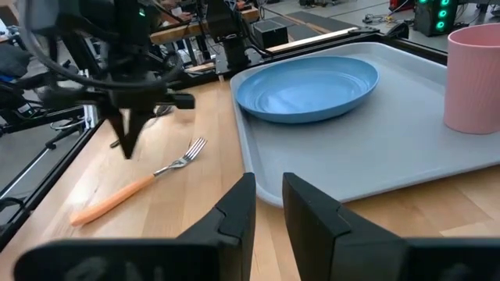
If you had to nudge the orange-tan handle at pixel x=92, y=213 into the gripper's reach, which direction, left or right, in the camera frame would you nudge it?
right

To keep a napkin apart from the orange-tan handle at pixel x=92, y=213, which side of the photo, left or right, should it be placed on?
right

